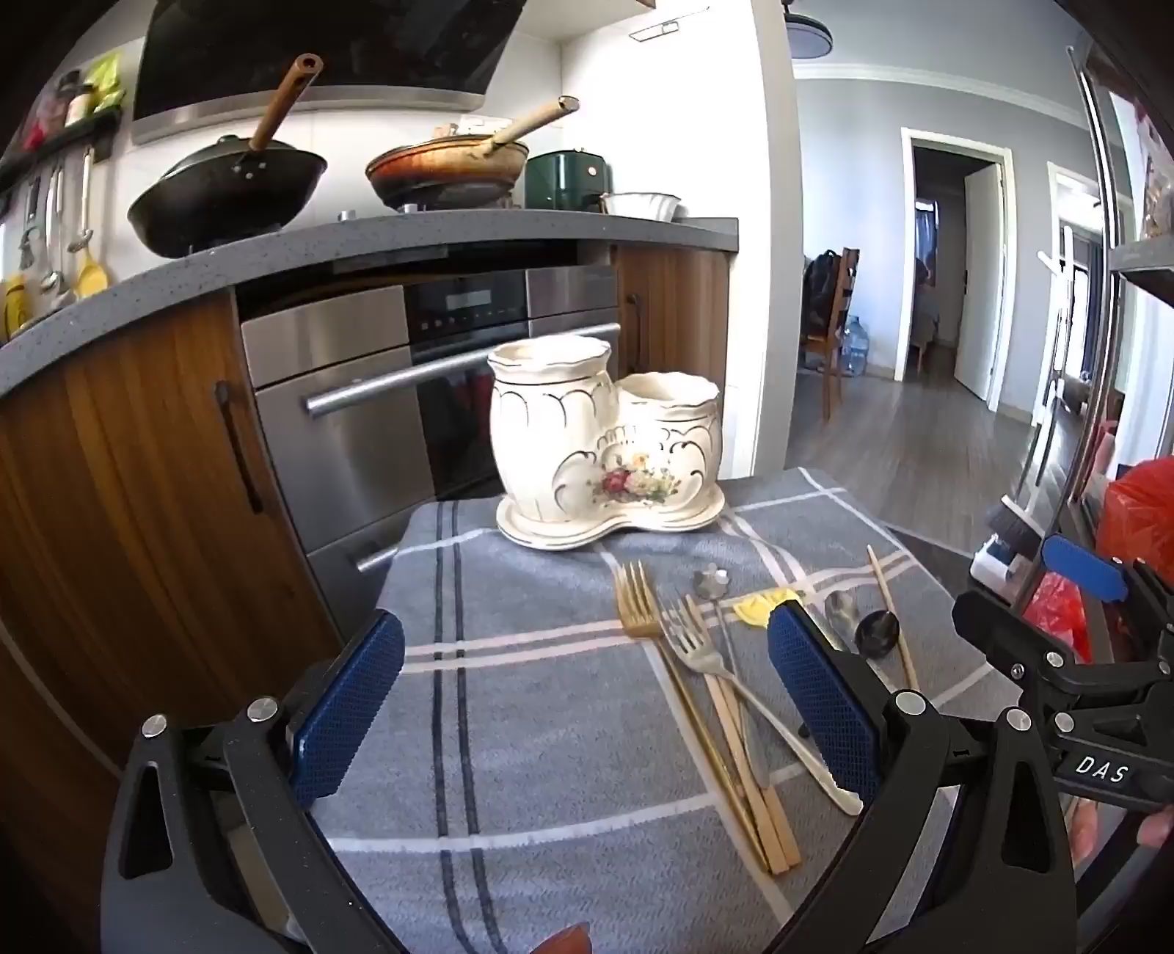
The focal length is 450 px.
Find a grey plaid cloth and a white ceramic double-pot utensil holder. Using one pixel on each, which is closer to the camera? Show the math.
Grey plaid cloth: at (527, 787), depth ≈ 18.0 cm
White ceramic double-pot utensil holder: at (593, 455), depth ≈ 30.0 cm
Depths: 18.0 < 30.0
Closer: grey plaid cloth
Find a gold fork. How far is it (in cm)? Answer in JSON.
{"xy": [637, 604], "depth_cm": 29.3}
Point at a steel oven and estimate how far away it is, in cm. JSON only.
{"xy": [373, 385], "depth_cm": 44.6}
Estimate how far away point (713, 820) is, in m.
0.158
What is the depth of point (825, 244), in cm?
275.7
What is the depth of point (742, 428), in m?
1.145
